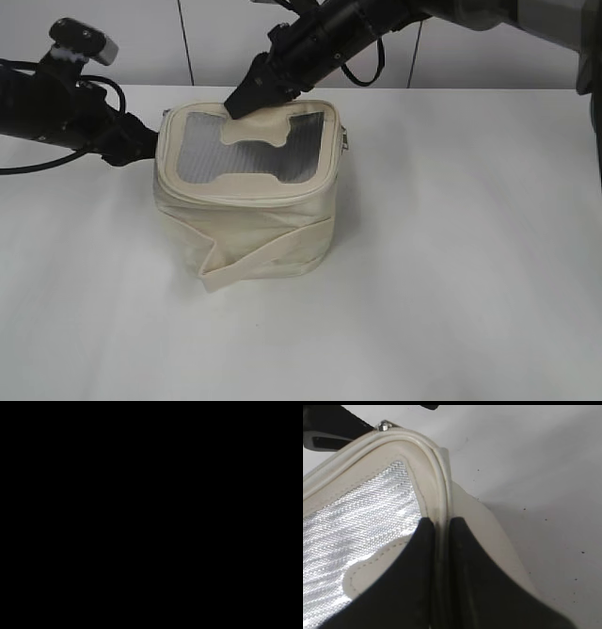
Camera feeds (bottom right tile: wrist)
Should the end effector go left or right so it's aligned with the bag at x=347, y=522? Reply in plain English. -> For alignment with the bag at x=347, y=522, the direction of travel is left.
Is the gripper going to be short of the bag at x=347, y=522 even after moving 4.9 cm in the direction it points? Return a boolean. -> false
